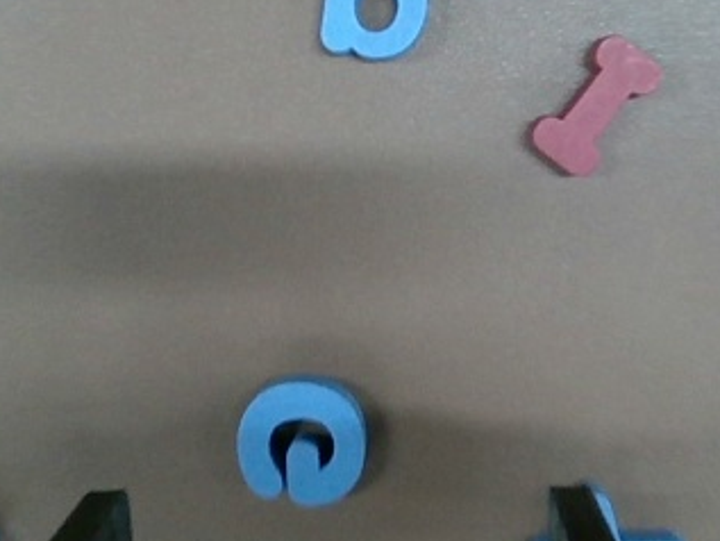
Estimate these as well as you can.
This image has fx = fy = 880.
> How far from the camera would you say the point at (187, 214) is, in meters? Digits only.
0.220
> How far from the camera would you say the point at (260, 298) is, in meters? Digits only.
0.223
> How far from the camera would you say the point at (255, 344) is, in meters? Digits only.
0.225
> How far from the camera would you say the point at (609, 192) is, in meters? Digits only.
0.210
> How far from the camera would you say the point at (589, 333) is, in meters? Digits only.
0.217
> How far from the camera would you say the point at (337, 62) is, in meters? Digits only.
0.210
